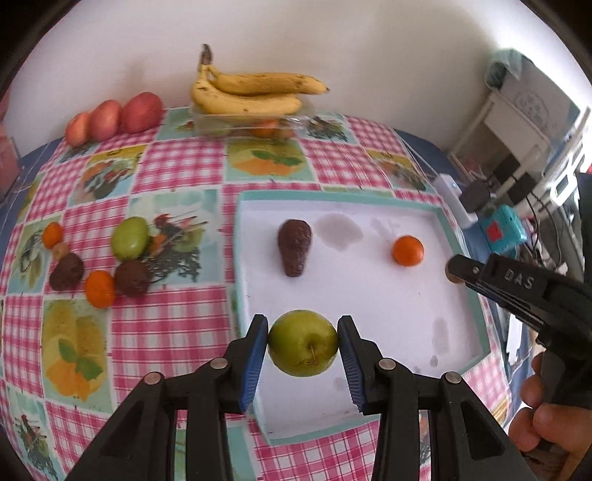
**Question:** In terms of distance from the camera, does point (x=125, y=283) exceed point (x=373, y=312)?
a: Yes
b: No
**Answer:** b

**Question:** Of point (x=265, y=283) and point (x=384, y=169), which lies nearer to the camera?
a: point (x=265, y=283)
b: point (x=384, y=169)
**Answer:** a

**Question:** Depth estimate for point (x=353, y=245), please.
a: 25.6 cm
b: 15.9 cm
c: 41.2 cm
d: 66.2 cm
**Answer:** a

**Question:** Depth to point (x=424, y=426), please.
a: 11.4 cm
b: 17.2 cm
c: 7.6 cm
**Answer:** b

